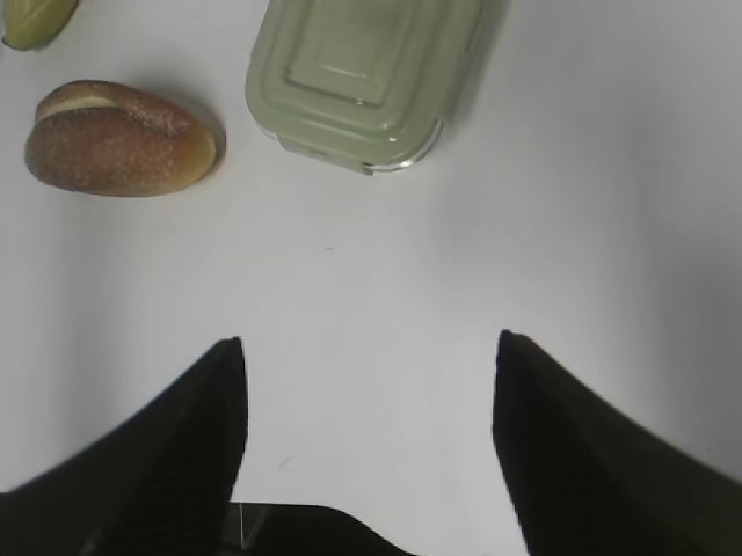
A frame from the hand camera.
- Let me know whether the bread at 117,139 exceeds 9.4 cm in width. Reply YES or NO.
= NO
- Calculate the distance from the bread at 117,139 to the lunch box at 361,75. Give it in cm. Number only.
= 14
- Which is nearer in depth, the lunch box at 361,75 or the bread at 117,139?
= lunch box
